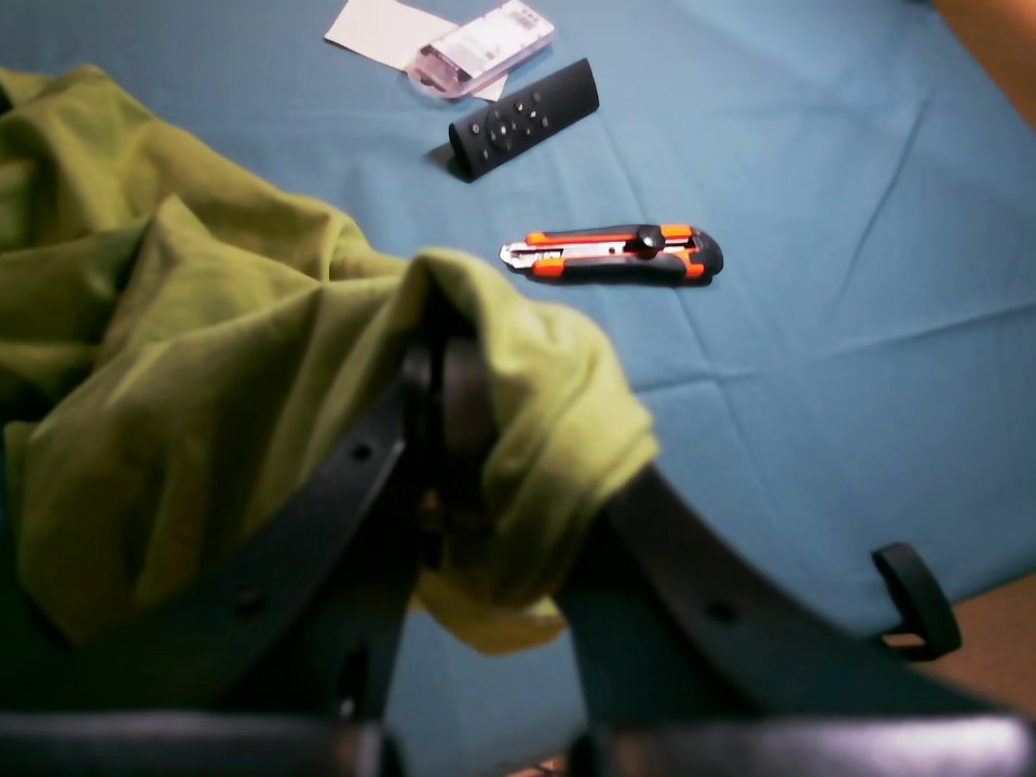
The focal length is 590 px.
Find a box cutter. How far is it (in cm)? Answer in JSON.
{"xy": [610, 251], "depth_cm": 40.6}
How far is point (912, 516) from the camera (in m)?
0.40
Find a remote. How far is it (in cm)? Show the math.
Location: (523, 118)
Edge pixels: (512, 94), (539, 142)
Apparent size = √((539 − 512)² + (142 − 94)²) = 55 px
True size ≈ 3.9 cm
Depth = focal length × true size / apparent size = 590 × 3.9 / 55 = 41.8 cm
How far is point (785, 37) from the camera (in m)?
0.62
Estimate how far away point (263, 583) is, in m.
0.06
